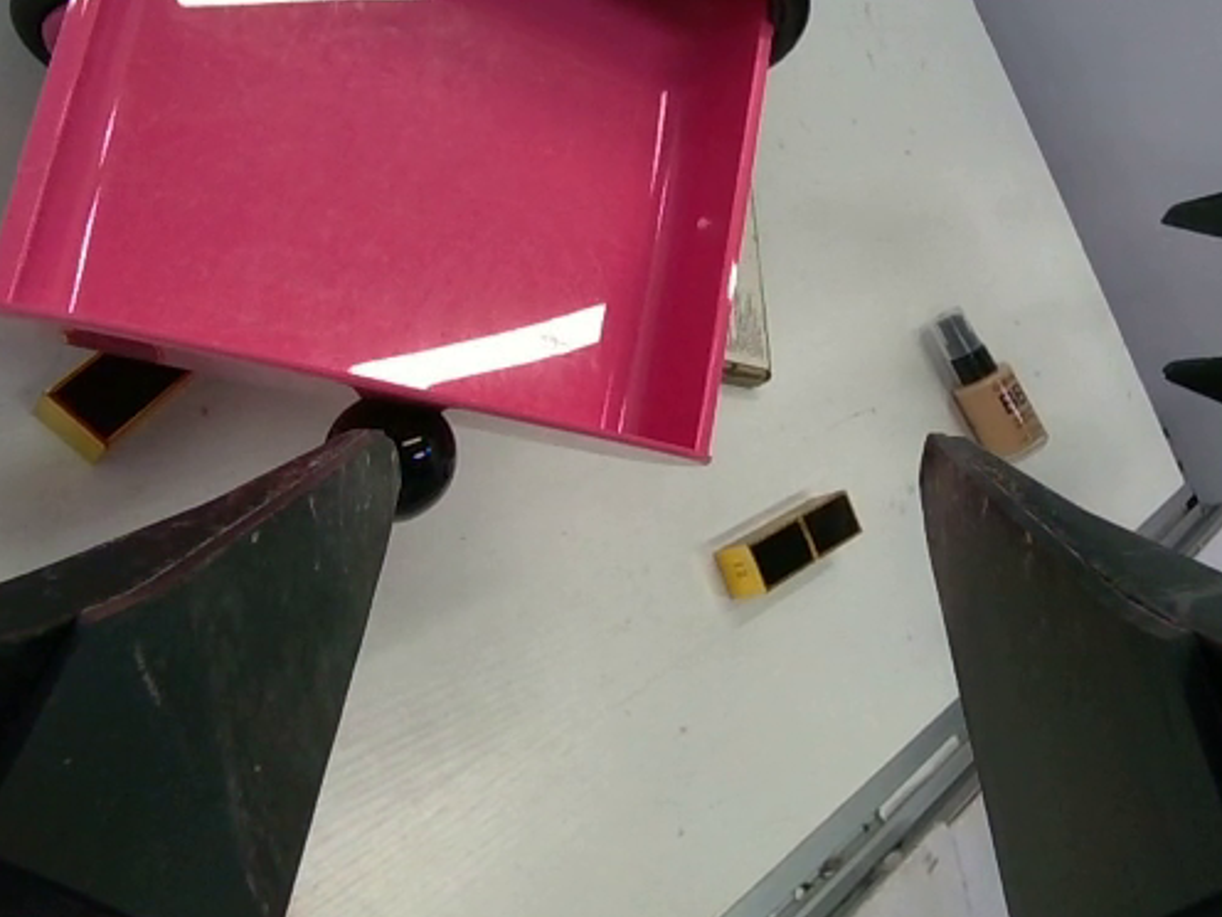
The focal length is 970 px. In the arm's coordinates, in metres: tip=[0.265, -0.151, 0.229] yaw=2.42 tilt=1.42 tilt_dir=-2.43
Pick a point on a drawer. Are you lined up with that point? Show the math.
Drawer: pixel (385, 144)
Spot straight below the gripper: (235, 648)
Error right in the image ~ -0.021 m (as if seen from straight overhead; perspective puts the point's pixel right of the landing spot)
Error up in the image ~ 0.110 m
Image right, in the arm's axes = (cos(yaw), sin(yaw)) = (cos(2.42), sin(2.42)) = (-0.751, 0.661)
Image up, in the arm's axes = (-sin(yaw), cos(yaw)) = (-0.661, -0.751)
Move = error right * image right + error up * image up = -0.021 * (-0.751, 0.661) + 0.110 * (-0.661, -0.751) = (-0.057, -0.096) m
Goal = tip + move = (0.265, -0.151) + (-0.057, -0.096) = (0.208, -0.247) m
Distance to move = sqrt((-0.057)**2 + (-0.096)**2) = 0.112 m
Lined up (within 0.02 m)? 0.112 >= 0.02, so no
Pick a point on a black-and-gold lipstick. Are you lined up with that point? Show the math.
Black-and-gold lipstick: pixel (784, 546)
Spot straight below the gripper: (235, 648)
Error right in the image ~ 0.213 m
Error up in the image ~ 0.066 m
Image right, in the arm's axes = (cos(yaw), sin(yaw)) = (cos(2.42), sin(2.42)) = (-0.751, 0.661)
Image up, in the arm's axes = (-sin(yaw), cos(yaw)) = (-0.661, -0.751)
Move = error right * image right + error up * image up = 0.213 * (-0.751, 0.661) + 0.066 * (-0.661, -0.751) = (-0.204, 0.091) m
Goal = tip + move = (0.265, -0.151) + (-0.204, 0.091) = (0.061, -0.060) m
Distance to move = sqrt((-0.204)**2 + 0.091**2) = 0.223 m
Lined up (within 0.02 m)? 0.223 >= 0.02, so no
